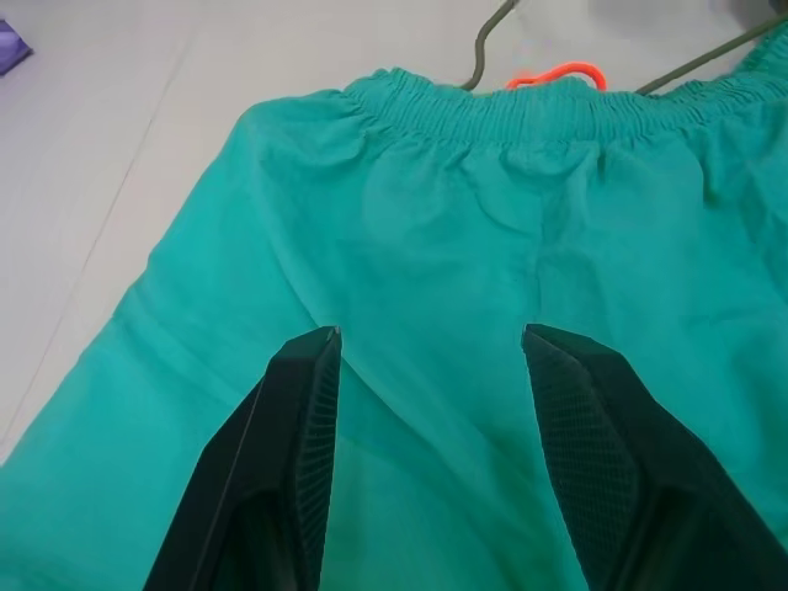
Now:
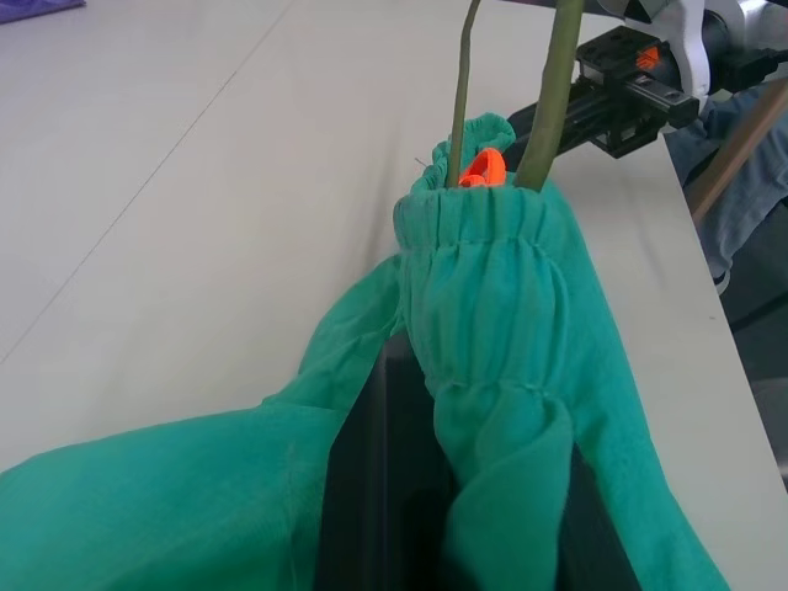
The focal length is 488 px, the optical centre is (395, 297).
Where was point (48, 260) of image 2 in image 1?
[29, 324]
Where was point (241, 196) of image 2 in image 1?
hidden
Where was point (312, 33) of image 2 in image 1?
out of view
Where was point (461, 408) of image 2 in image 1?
moved
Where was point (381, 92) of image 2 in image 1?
[338, 20]
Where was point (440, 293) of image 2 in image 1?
moved
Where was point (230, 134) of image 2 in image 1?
[186, 129]
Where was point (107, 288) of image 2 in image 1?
[85, 337]
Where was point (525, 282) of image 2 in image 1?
moved
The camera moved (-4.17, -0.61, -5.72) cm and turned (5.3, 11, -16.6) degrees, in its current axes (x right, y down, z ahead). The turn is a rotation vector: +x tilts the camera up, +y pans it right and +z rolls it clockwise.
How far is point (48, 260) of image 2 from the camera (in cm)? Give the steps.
Same point in image 1: (29, 324)
Lens distortion: small
Without the rotation = (29, 324) rotated by (-5.3, -11, 16.6) degrees = (-140, 237)
Parallax in x = -140 - 48 = -188 px
Pixels from centre = -140 - 395 = -535 px
Depth = (focal length · move right - pixels from centre · move ahead) / parallax = (488 · (-4.17) - (-535) · (-5.72)) / (-188) = (-2034.96 - 3060.2) / (-188) = -5095.16 / (-188) = 27.1 cm
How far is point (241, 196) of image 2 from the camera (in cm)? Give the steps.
Same point in image 1: hidden, so can't triangulate
Estimated depth ≈ 31.6 cm
